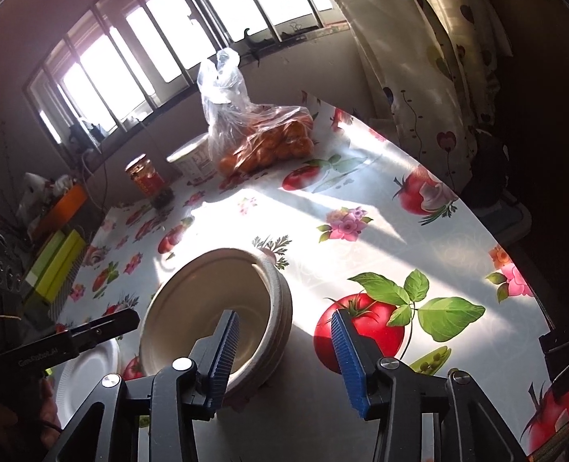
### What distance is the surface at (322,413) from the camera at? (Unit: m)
Maybe 0.133 m.

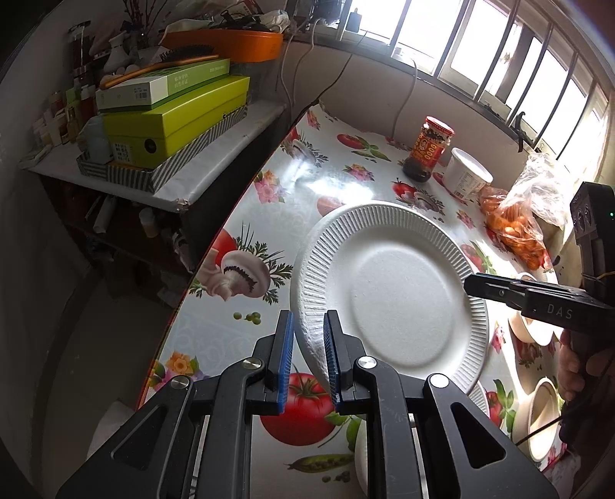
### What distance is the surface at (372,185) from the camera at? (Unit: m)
Maybe 0.382 m.

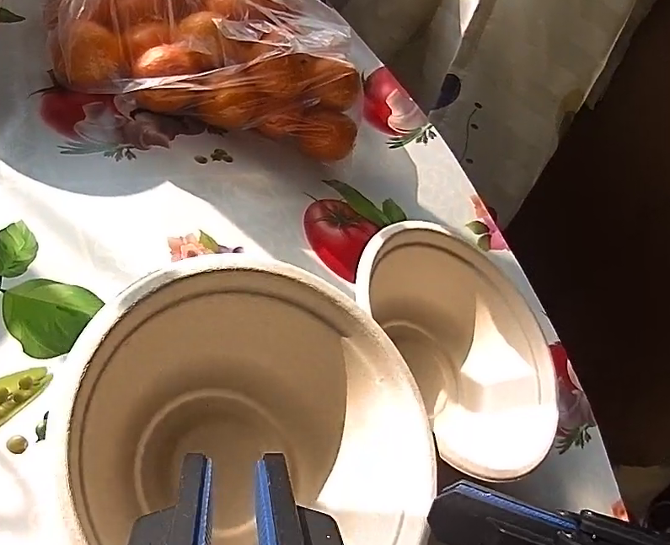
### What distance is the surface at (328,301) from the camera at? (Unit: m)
Maybe 0.180 m.

